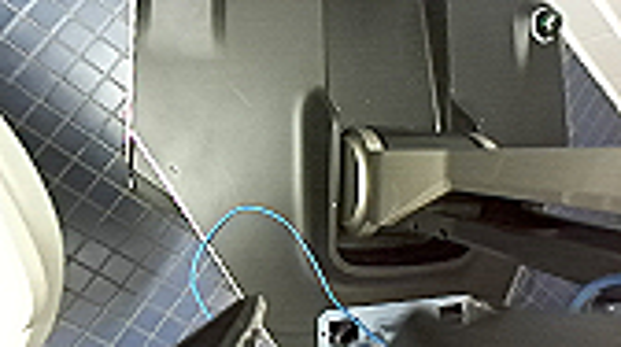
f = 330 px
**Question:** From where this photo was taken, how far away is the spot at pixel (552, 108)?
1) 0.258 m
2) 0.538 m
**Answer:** 2)

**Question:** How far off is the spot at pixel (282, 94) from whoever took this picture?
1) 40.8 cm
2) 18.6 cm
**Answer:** 1)

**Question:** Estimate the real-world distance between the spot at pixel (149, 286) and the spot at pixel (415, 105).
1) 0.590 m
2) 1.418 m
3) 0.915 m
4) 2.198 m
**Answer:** 1)

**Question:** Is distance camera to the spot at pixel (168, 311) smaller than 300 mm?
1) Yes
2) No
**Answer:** 2)

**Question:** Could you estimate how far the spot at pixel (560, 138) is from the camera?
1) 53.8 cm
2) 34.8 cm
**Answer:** 1)

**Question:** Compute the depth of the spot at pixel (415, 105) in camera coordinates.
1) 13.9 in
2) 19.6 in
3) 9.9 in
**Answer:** 2)

